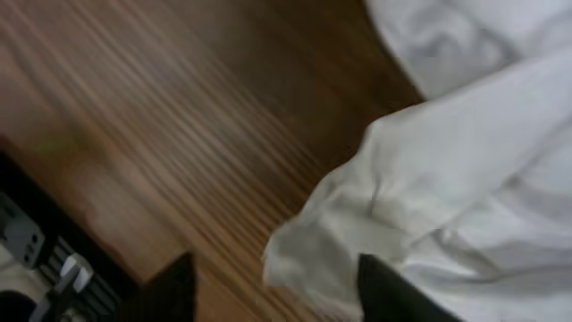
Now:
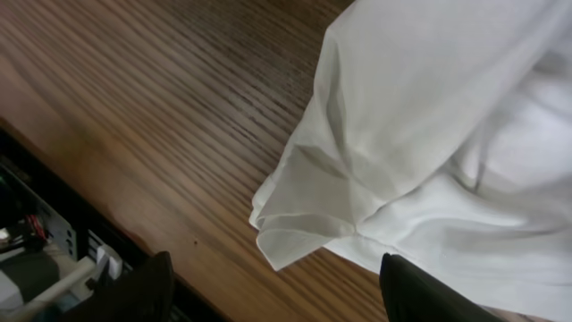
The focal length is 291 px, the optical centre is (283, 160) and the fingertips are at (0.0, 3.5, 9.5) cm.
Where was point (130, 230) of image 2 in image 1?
[106, 242]
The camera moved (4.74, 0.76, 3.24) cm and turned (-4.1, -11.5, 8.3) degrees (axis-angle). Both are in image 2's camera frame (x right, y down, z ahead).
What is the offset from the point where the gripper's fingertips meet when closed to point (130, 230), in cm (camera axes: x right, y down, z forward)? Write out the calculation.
In image 1: (106, 242)
Lens distortion: small
With the camera's turn undone = (106, 242) rotated by (4.1, 11.5, -8.3) degrees = (191, 232)
Parallax in x = 191 - 130 = 61 px
Pixels from centre = 191 - 283 = -92 px
Depth = (focal length * move right - pixels from centre * move ahead) / parallax = (291 * 4.74 - (-92) * 3.24) / 61 = (1379.34 - (-298.08)) / 61 = 1677.42 / 61 = 27.5 cm
Right of the camera ≈ -14.6 cm
Down from the camera ≈ 6.7 cm
From the fingertips = (right, down, depth) - fingertips = (-14.6, 6.7, 27.5) - (0.0, 3.5, 9.5) = (-14.6, 3.2, 18.0) cm
Would the fingertips close on that exact spot? no
